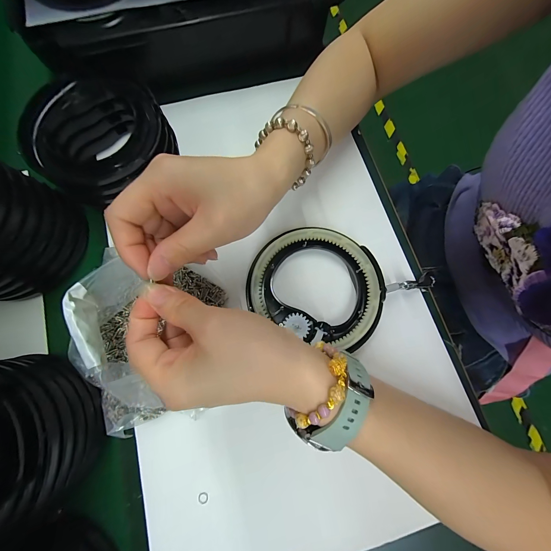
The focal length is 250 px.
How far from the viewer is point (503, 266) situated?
21.9 centimetres

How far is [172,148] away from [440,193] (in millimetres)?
368

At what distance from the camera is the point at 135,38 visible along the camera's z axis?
26.0 cm

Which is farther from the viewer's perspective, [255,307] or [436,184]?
[436,184]

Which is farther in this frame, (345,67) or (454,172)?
(454,172)

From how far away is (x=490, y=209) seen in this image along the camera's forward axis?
0.710 ft

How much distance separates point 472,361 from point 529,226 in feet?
0.667

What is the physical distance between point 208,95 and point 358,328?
33.9 cm

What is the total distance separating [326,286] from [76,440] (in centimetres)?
25.4

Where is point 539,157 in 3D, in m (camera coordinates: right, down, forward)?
(0.180, -0.081, 0.174)

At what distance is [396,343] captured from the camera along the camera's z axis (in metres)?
0.254

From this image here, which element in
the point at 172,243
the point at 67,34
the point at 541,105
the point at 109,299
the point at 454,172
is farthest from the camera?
the point at 454,172

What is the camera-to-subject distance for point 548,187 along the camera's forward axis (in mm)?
171

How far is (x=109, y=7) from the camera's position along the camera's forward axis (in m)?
0.259

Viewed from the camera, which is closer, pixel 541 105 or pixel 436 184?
pixel 541 105

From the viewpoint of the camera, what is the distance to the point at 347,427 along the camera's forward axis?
0.142 meters

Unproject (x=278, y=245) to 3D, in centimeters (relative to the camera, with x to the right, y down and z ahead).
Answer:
(0.3, -3.0, 26.1)

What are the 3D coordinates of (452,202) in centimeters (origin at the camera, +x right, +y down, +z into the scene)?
(25.0, -10.4, 35.9)

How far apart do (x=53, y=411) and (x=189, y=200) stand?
18.5 centimetres

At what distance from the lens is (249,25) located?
0.945 feet

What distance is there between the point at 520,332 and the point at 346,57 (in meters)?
0.344

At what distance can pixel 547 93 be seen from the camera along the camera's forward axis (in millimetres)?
167

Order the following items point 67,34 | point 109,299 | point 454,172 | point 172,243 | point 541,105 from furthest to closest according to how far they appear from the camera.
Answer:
point 454,172 → point 67,34 → point 109,299 → point 541,105 → point 172,243
